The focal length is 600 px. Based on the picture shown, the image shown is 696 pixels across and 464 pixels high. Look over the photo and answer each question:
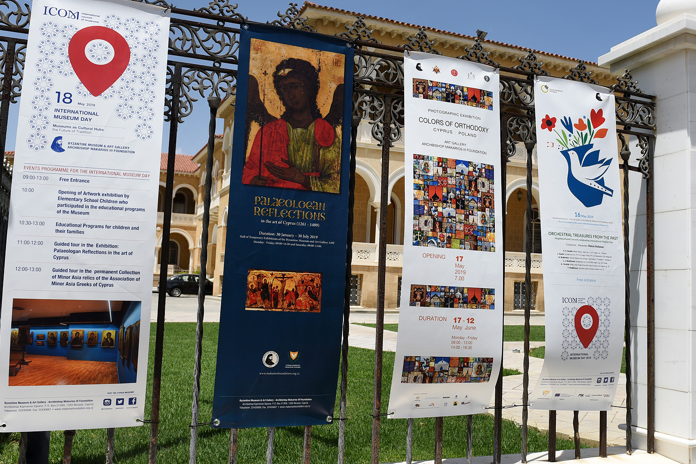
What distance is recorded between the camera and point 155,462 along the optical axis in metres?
3.05

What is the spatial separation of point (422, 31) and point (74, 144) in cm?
200

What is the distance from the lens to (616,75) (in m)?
4.72

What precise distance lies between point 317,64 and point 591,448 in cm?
324

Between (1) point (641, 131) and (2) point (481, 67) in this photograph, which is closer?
(2) point (481, 67)

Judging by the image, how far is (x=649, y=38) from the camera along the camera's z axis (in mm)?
4111

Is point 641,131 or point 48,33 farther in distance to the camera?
point 641,131

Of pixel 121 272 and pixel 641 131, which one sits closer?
pixel 121 272

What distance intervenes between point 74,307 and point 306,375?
1220mm

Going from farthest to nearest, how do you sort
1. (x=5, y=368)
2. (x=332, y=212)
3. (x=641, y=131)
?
(x=641, y=131), (x=332, y=212), (x=5, y=368)

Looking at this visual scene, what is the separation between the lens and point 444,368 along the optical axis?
3535mm

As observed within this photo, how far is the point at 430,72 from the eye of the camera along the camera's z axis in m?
3.58

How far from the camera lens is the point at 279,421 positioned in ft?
10.7

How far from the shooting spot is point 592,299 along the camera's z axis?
12.7 feet

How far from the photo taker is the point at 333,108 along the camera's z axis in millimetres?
3422

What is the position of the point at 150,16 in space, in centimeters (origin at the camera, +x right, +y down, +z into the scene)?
(-102, -113, 315)

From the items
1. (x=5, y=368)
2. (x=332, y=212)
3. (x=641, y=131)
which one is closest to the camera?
(x=5, y=368)

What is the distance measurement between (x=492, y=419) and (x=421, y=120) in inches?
145

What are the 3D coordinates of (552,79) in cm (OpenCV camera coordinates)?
(135, -101, 389)

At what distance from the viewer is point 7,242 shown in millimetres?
2803

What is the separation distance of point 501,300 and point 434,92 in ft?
4.32

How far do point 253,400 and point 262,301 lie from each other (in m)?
0.53

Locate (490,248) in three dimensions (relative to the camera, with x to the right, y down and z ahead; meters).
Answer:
(0.88, 0.10, 3.66)
